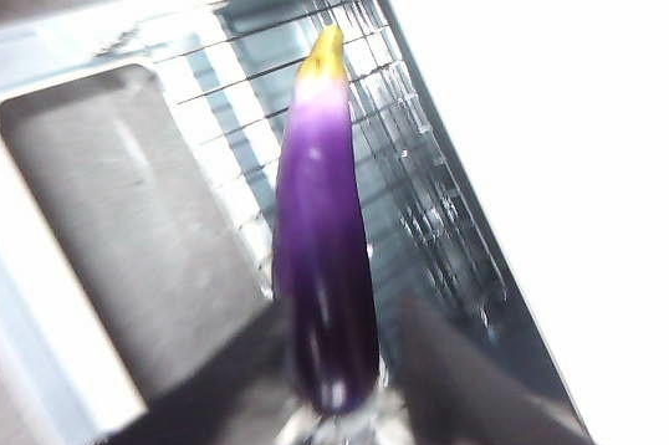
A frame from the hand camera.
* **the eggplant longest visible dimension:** 158mm
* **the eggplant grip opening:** 40mm
